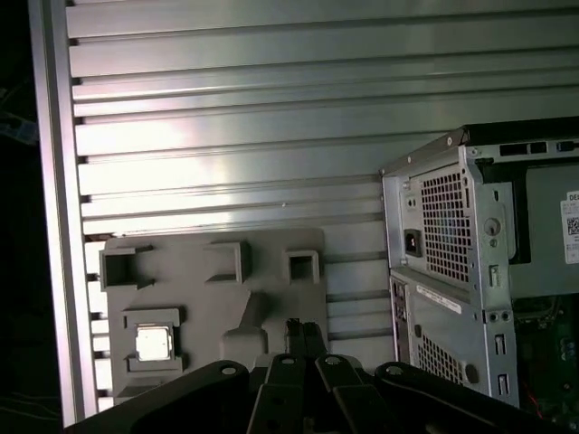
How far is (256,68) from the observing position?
1.187ft

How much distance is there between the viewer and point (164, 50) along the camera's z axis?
0.360 m

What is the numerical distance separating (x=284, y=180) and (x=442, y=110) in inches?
6.96

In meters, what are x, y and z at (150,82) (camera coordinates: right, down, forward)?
(-0.139, -0.143, 0.361)

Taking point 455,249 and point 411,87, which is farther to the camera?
point 411,87

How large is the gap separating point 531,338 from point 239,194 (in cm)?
32.6

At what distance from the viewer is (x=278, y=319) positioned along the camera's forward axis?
1.184 ft

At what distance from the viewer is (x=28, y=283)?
1.185m

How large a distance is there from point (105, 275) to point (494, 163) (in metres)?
0.314

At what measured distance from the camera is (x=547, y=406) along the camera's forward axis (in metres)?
0.357

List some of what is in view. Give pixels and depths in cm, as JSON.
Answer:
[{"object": "cpu", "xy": [152, 342], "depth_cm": 34.5}, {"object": "grey fixture", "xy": [218, 299], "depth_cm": 35.8}]

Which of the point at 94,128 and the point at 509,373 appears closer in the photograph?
the point at 509,373

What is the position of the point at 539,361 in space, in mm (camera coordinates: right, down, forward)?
(252, 137, 354)

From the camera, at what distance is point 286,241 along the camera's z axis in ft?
1.183

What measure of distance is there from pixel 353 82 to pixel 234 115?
0.409ft

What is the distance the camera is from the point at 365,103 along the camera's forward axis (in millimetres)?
363

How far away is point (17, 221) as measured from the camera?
1179 millimetres

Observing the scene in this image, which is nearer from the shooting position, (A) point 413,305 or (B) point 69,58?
(A) point 413,305
